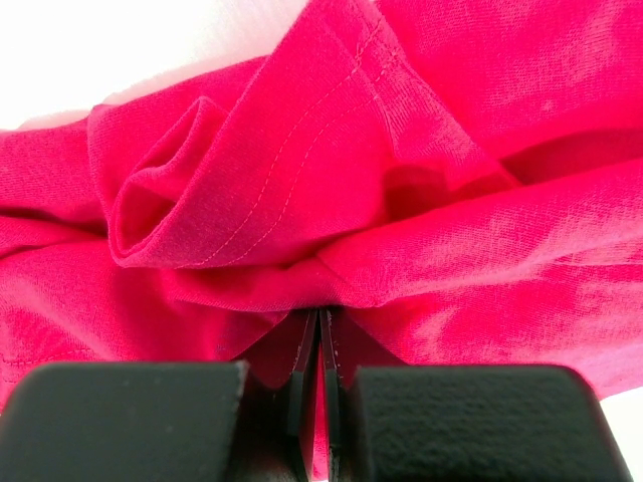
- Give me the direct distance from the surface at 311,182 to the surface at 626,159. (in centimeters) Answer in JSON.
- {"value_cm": 7.8}
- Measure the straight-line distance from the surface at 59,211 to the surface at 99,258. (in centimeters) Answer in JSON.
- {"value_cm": 1.9}
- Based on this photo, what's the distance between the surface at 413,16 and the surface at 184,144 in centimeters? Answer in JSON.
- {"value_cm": 6.2}
